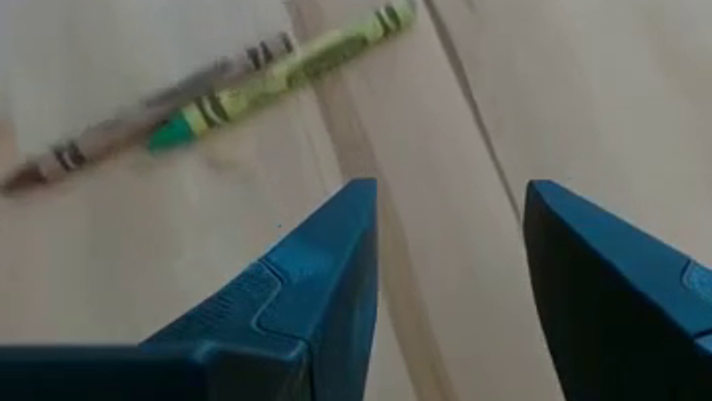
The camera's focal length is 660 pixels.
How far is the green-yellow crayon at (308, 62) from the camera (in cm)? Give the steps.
Real size ≈ 9.2 cm
Edges: (148, 143), (415, 9)
Size in the image = √((415 − 148)² + (143 − 9)²) = 299 px
Distance from the camera = focal length × real size / size in the image = 660 × 9.2 / 299 = 20.3 cm
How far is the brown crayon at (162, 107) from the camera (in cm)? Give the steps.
Real size ≈ 9.4 cm
Edges: (0, 191), (291, 41)
Size in the image = √((291 − 0)² + (191 − 41)²) = 327 px
Distance from the camera = focal length × real size / size in the image = 660 × 9.4 / 327 = 19.0 cm
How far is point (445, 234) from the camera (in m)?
0.186
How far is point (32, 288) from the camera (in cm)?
17.4
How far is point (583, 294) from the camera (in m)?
0.083
